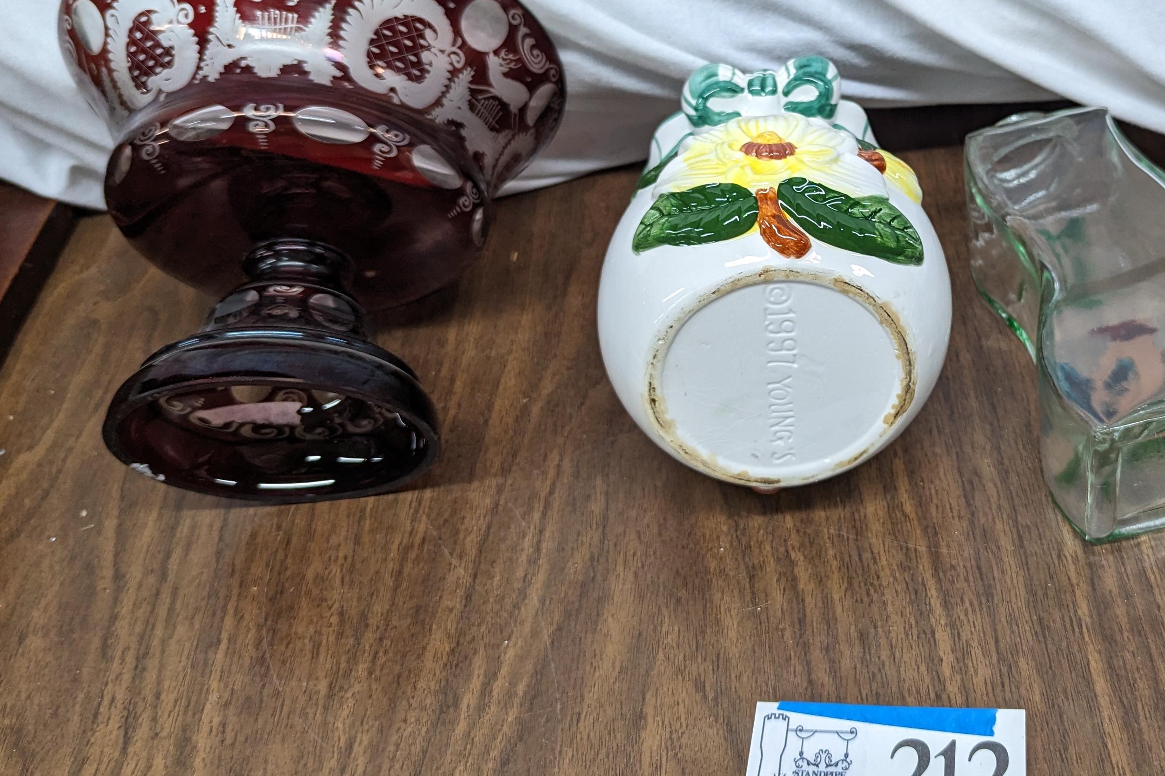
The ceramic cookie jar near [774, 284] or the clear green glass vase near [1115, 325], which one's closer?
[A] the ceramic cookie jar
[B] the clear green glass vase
A

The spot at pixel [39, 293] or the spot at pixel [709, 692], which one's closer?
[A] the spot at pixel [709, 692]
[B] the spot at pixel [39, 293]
A

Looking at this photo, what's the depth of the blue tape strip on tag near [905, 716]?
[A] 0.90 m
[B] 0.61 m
B

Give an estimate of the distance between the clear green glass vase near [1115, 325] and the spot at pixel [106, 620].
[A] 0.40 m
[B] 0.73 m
A

